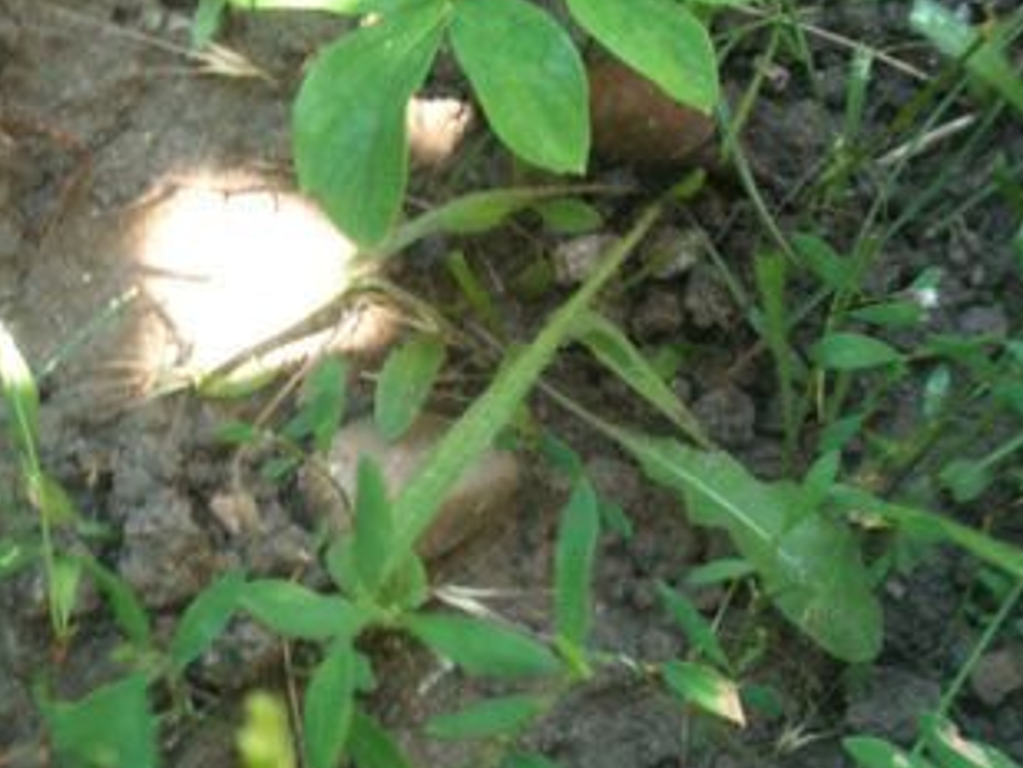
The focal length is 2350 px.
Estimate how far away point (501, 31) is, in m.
0.41
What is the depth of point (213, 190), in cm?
46.4
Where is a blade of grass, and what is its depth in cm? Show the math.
Pixel: (504, 395)
Endpoints: (395, 537), (673, 190)
Apparent size = √((673 - 395)² + (537 - 190)²) = 445 px
Actual size ≈ 7.9 cm
Distance from the camera = focal length · actual size / apparent size = 2350 · 7.9 / 445 = 41.7 cm
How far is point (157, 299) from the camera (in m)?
0.46
